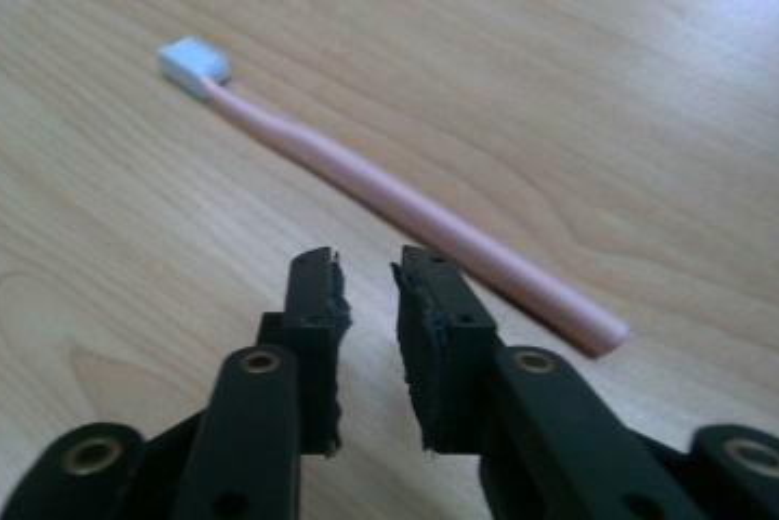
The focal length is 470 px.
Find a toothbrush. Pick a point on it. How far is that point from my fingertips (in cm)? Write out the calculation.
Where the fingertips would meet: pixel (363, 287), depth ≈ 11.2 cm
Toothbrush: pixel (574, 317), depth ≈ 12.7 cm
Forward = object depth − fingertip depth = 12.7 − 11.2 = 1.5 cm
Right of the fingertips ≈ 5.8 cm
Down from the fingertips ≈ 0.9 cm
Distance = √(forward² + right² + down²) = √(1.5² + 5.8² + 0.9²) = 6.1 cm
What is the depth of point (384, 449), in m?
0.125
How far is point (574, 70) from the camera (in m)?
0.172
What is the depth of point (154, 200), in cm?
16.8
